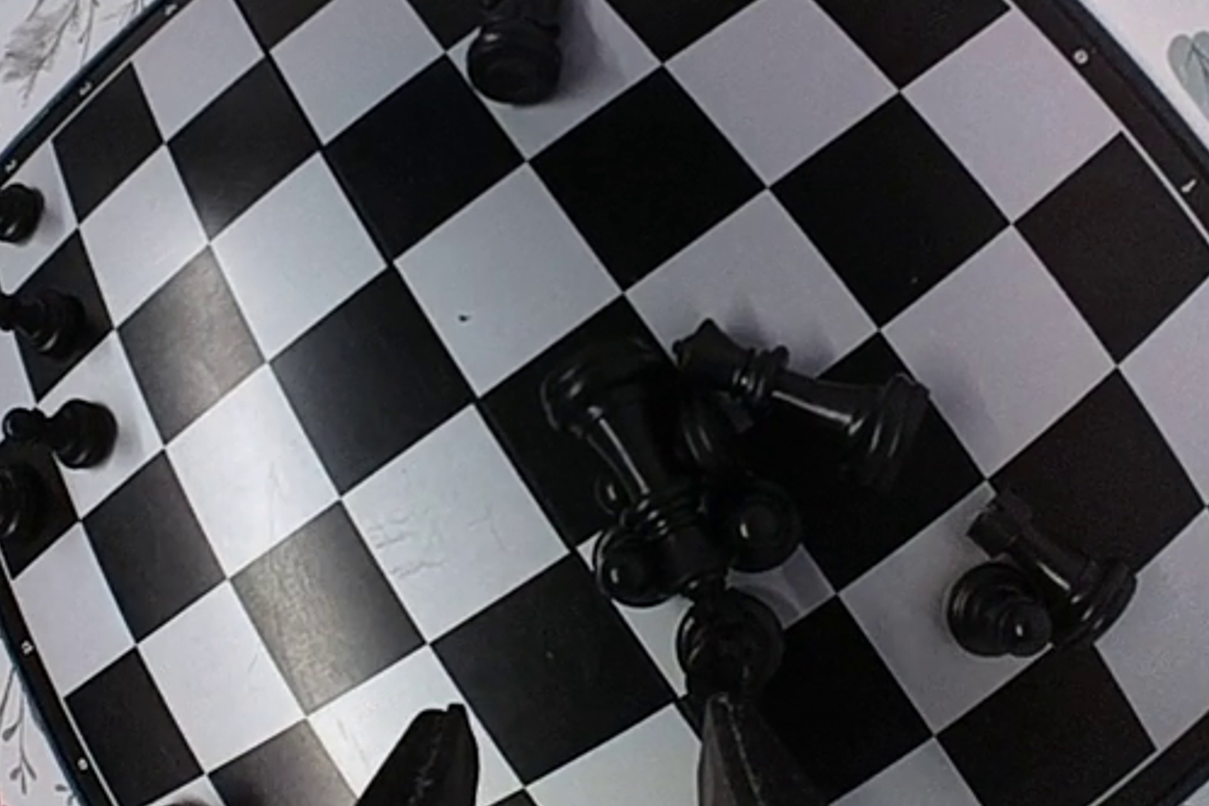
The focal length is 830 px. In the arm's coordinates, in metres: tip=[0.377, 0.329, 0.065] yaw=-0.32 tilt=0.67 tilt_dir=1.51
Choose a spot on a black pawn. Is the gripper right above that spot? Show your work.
Black pawn: at (15, 207)
Where the gripper would land: (630, 672)
Offset right in the picture ~ -0.152 m
Offset up in the picture ~ 0.099 m
Picture right, in the arm's axes = (cos(yaw), sin(yaw)) = (cos(-0.32), sin(-0.32)) = (0.949, -0.315)
Picture up, in the arm's axes = (-sin(yaw), cos(yaw)) = (0.315, 0.949)
Move = offset right * picture right + offset up * picture up = -0.152 * (0.949, -0.315) + 0.099 * (0.315, 0.949) = (-0.113, 0.142) m
Target = tip + move = (0.377, 0.329) + (-0.113, 0.142) = (0.264, 0.471) m
Length of the move = sqrt((-0.113)**2 + 0.142**2) = 0.181 m
Lined up (within 0.02 m)? 0.181 >= 0.02, so no
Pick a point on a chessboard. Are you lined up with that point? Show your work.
Chessboard: at (841, 134)
Where the gripper would land: (630, 672)
Offset right in the picture ~ 0.041 m
Offset up in the picture ~ 0.092 m
Picture right, in the arm's axes = (cos(yaw), sin(yaw)) = (cos(-0.32), sin(-0.32)) = (0.949, -0.315)
Picture up, in the arm's axes = (-sin(yaw), cos(yaw)) = (0.315, 0.949)
Move = offset right * picture right + offset up * picture up = 0.041 * (0.949, -0.315) + 0.092 * (0.315, 0.949) = (0.068, 0.074) m
Target = tip + move = (0.377, 0.329) + (0.068, 0.074) = (0.445, 0.403) m
Length of the move = sqrt(0.068**2 + 0.074**2) = 0.100 m
Lined up (within 0.02 m)? 0.100 >= 0.02, so no
